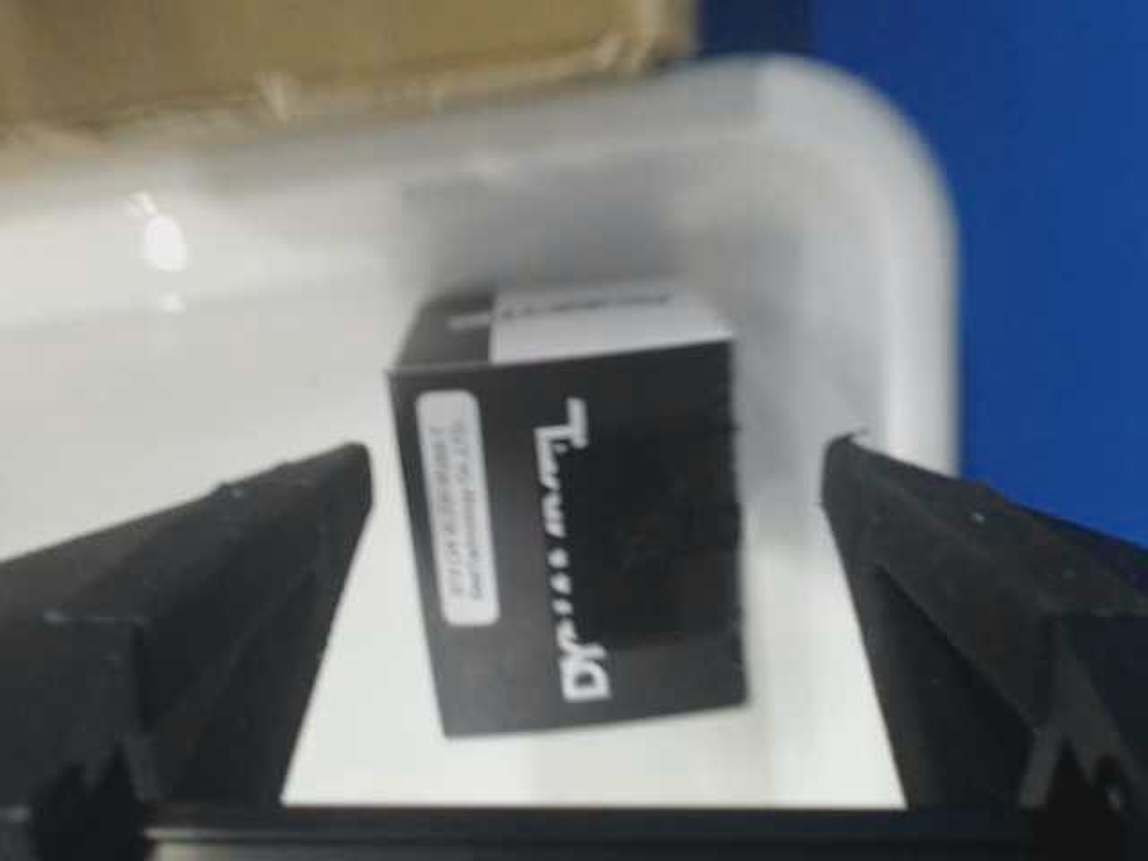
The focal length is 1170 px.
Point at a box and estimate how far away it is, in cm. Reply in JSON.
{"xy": [564, 422], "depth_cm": 15.9}
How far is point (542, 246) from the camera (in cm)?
20.5
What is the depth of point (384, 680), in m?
0.232
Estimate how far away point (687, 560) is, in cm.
16.6
